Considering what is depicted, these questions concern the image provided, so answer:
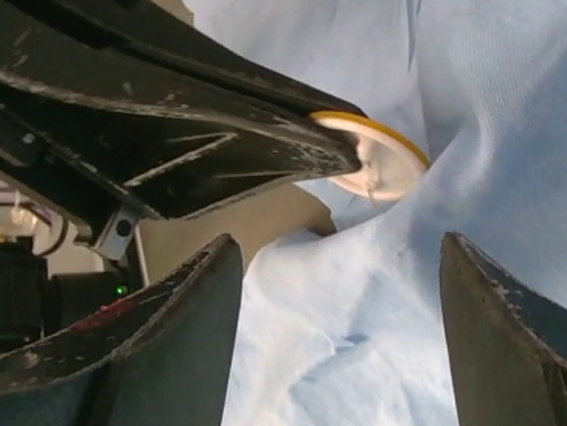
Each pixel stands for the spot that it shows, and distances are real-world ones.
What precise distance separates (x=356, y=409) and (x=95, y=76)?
18.5cm

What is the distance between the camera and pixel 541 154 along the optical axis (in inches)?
5.90

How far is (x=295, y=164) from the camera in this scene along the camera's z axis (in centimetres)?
18.6

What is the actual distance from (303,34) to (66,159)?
0.562 ft

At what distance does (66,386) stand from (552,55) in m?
0.128

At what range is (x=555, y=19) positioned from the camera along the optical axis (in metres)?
0.141

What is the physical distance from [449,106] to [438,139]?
0.43 inches

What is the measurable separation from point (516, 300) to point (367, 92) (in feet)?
0.638

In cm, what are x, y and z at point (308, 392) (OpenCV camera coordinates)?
(1.3, 8.9, 31.4)

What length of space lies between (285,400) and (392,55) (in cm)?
19.1

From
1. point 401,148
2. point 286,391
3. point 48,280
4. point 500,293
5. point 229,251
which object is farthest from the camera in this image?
point 48,280

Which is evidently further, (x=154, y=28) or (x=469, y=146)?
(x=154, y=28)

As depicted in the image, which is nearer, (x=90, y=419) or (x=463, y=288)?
(x=90, y=419)

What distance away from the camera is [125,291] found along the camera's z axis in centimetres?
57.1

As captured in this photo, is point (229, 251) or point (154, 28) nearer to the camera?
point (229, 251)

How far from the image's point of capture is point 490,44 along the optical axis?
152mm

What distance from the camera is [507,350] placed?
8.7 cm

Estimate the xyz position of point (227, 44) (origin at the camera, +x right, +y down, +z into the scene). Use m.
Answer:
(-0.038, -0.114, 0.411)

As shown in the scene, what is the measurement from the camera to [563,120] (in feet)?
0.483

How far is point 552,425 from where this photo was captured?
68 mm

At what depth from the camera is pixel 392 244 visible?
0.548 feet

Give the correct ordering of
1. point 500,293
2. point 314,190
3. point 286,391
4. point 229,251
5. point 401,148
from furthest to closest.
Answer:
point 286,391, point 314,190, point 401,148, point 229,251, point 500,293

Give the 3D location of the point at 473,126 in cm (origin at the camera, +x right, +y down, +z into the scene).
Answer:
(4.9, -2.2, 15.1)
